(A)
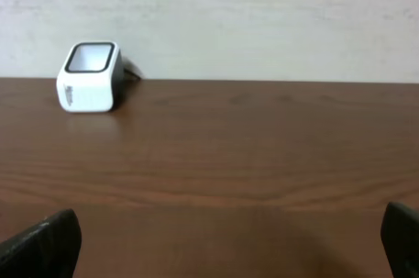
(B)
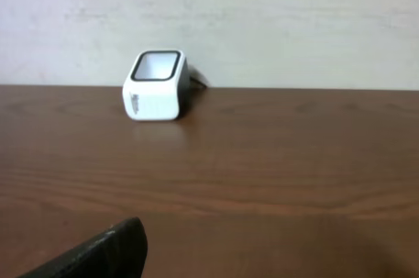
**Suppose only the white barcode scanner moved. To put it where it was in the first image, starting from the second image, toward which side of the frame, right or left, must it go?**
left

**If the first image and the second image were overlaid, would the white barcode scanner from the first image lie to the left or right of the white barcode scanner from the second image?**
left

